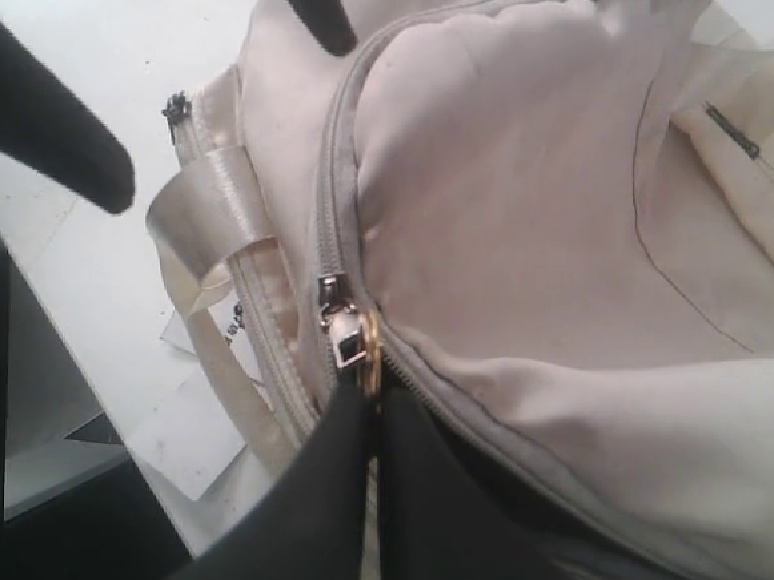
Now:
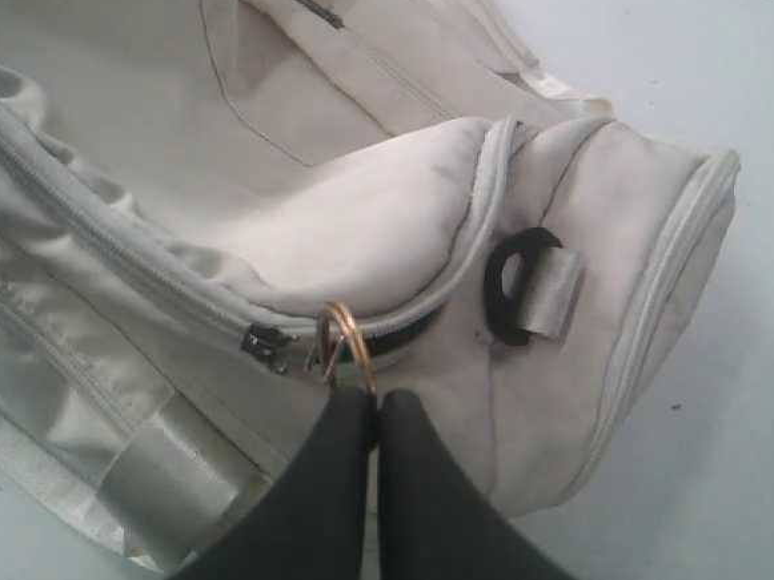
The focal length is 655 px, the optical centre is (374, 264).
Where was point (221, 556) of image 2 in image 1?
on the gripper
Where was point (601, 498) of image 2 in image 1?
out of view
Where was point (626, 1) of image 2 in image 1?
out of view
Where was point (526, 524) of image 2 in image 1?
out of view
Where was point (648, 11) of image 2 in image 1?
out of view
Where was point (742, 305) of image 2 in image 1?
out of view
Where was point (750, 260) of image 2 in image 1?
out of view
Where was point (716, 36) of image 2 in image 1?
out of view
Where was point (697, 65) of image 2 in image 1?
out of view
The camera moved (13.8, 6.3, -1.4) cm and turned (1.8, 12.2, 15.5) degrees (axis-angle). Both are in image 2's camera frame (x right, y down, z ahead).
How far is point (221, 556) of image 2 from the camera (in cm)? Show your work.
In image 1: it moves with the camera, so can't triangulate
Estimated depth ≈ 6.8 cm
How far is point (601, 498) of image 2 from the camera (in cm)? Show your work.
In image 1: out of view, so can't triangulate
Estimated depth ≈ 39.1 cm
